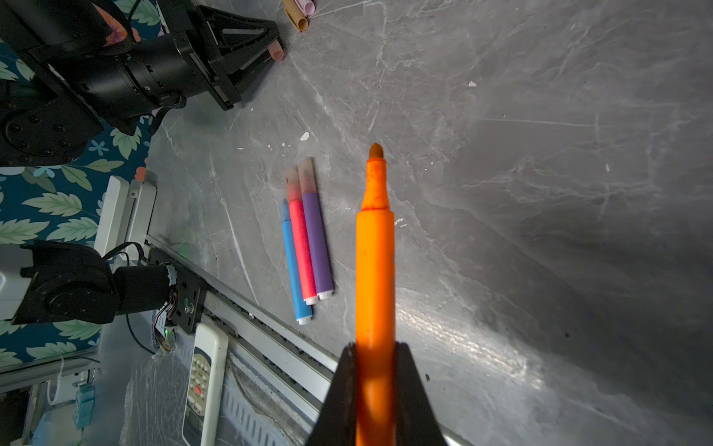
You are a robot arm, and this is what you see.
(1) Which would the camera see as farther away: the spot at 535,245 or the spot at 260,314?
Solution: the spot at 260,314
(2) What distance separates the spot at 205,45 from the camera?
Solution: roughly 262 millimeters
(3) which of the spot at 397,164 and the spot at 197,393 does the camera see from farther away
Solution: the spot at 197,393
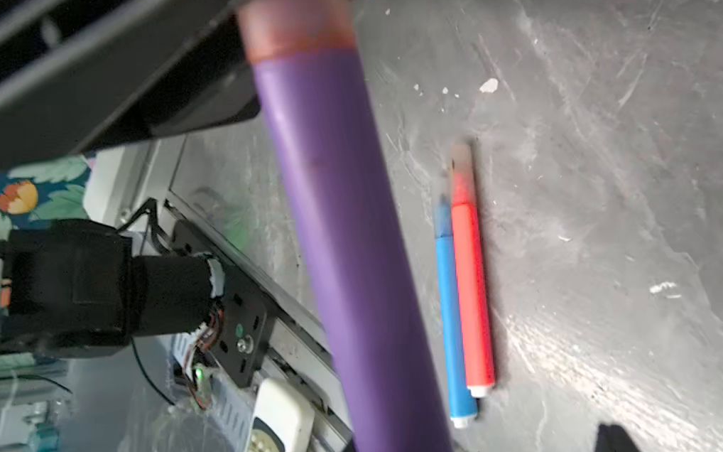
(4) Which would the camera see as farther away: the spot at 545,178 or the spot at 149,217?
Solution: the spot at 149,217
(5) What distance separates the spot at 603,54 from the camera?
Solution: roughly 222 millimeters
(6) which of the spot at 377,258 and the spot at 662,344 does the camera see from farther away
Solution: the spot at 662,344
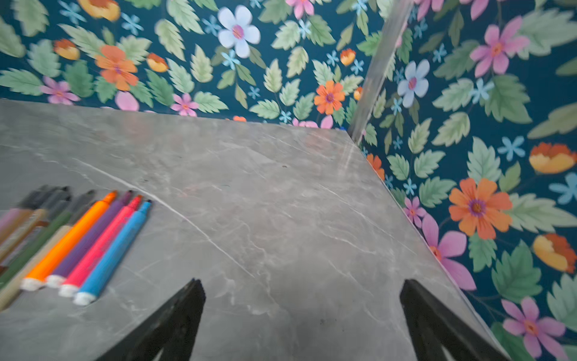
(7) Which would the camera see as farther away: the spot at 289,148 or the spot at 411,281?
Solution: the spot at 289,148
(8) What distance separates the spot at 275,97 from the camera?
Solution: roughly 537 millimeters
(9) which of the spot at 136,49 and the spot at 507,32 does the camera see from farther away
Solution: the spot at 136,49
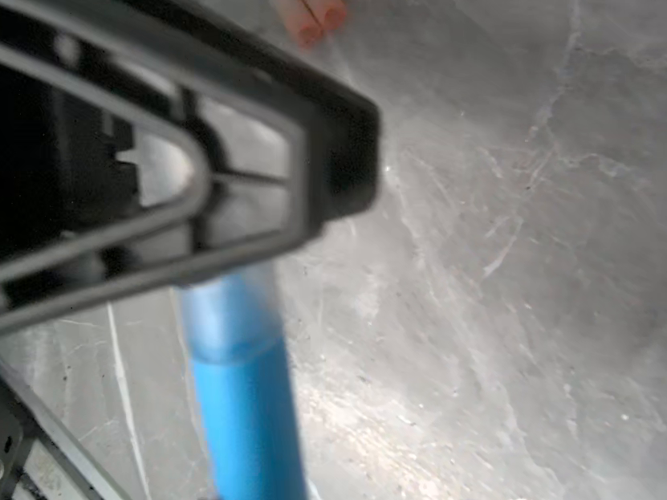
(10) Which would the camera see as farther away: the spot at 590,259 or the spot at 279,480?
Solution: the spot at 590,259
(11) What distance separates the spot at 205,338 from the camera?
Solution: roughly 78 millimeters
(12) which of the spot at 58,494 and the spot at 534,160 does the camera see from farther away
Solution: the spot at 58,494
